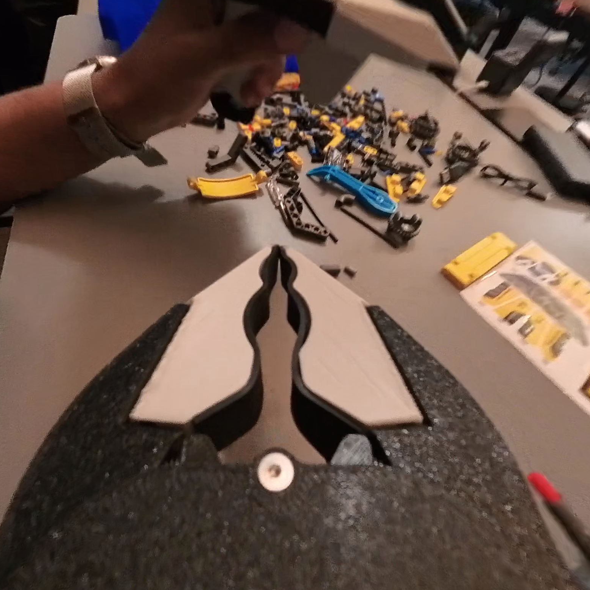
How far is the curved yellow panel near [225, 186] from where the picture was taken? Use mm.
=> approx. 277 millimeters
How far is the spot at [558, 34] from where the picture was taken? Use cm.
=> approx. 45.1 centimeters
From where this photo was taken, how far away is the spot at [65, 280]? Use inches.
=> approx. 8.0 inches
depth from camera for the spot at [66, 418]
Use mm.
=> approx. 64 millimeters
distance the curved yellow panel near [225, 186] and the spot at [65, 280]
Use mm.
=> approx. 149 millimeters
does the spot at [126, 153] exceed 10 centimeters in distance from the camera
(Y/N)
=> Y
